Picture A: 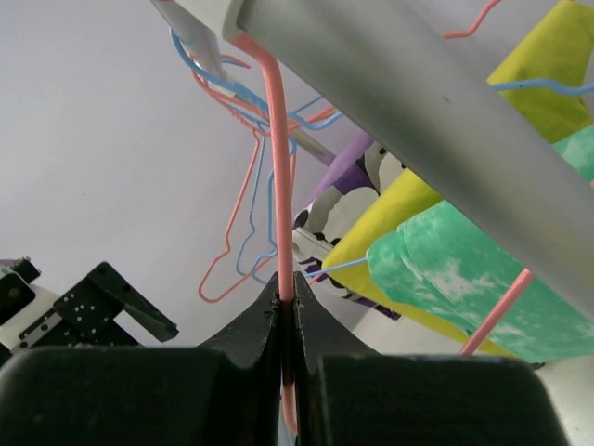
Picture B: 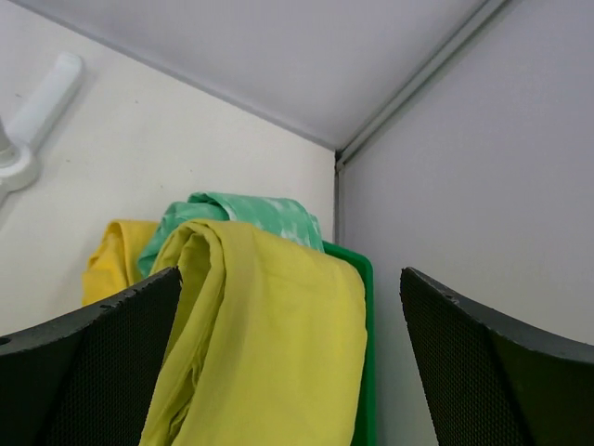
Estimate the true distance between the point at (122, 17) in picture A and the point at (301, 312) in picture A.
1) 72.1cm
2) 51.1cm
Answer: 1
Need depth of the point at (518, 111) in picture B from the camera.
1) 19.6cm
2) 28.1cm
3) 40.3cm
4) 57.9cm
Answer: 3
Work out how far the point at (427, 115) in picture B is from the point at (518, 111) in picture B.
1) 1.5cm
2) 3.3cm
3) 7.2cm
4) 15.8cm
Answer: 4
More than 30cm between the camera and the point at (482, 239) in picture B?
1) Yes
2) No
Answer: 1
